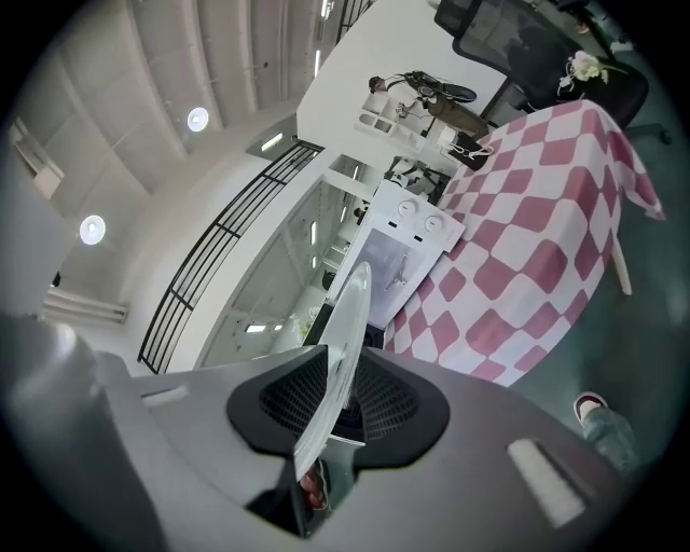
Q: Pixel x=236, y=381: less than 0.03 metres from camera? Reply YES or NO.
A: NO
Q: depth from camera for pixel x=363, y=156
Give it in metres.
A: approximately 2.40 metres
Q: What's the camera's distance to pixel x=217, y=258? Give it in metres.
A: approximately 1.96 metres
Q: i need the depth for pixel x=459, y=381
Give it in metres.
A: approximately 0.06 metres
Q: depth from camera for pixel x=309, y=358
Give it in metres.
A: approximately 0.09 metres
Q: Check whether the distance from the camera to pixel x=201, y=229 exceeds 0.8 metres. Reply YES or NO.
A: YES
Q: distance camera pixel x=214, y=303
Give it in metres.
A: approximately 1.72 metres
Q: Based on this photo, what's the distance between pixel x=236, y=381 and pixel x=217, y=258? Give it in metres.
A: approximately 2.61 metres
